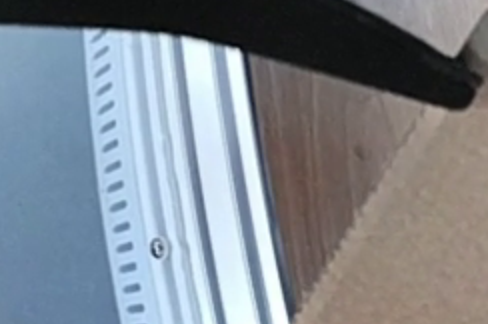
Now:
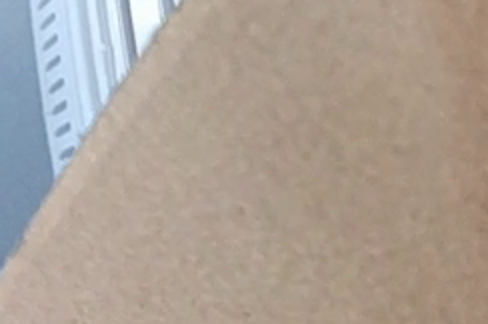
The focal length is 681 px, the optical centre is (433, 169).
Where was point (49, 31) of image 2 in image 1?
[107, 116]
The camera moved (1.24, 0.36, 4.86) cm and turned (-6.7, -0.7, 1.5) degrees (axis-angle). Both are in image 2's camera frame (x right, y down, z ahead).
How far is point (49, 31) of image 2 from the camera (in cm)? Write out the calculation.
In image 1: (107, 116)
Lens distortion: too large to triangulate
Depth ~ 29.6 cm
